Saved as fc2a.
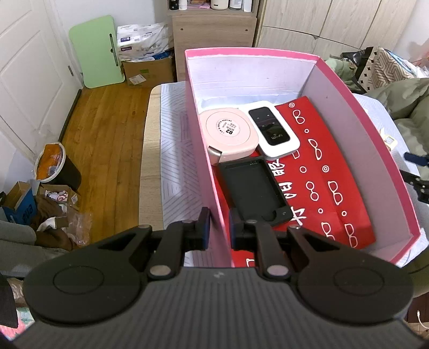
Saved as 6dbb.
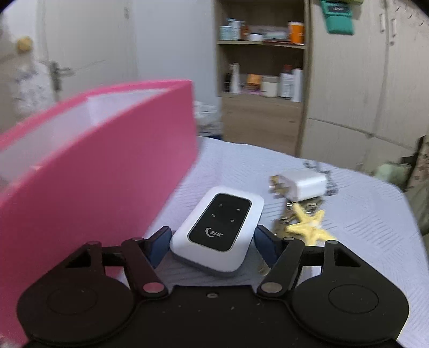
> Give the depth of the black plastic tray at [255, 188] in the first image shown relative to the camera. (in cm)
Estimated at 22.4 centimetres.
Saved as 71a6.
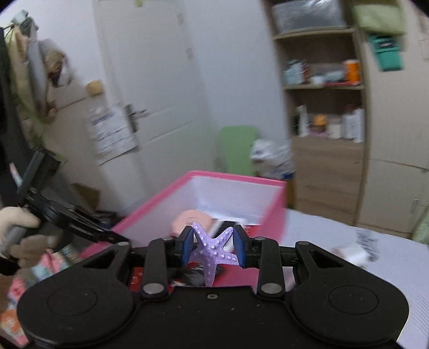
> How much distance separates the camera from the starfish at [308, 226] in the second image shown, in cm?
That's 15.1 centimetres.
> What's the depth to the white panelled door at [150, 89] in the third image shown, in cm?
It's about 132.7 centimetres away.
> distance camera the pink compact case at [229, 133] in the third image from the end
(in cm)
It's 23.9 centimetres away.
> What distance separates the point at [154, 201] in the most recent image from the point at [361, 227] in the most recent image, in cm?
About 125.7 centimetres, straight-line.
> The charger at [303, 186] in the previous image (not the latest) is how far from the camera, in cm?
Roughly 19.5 centimetres.
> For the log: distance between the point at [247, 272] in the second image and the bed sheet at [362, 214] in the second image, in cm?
Close to 16.6 centimetres.
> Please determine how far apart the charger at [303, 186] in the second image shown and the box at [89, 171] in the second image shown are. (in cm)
Roughly 19.2 centimetres.
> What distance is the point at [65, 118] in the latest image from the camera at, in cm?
That's 92.3 centimetres.
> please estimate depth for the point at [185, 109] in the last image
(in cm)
Its depth is about 161.0 centimetres.
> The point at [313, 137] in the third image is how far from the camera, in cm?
Approximately 105.9 centimetres.
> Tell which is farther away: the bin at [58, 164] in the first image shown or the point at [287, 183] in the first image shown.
The bin at [58, 164] in the first image shown is the farther one.
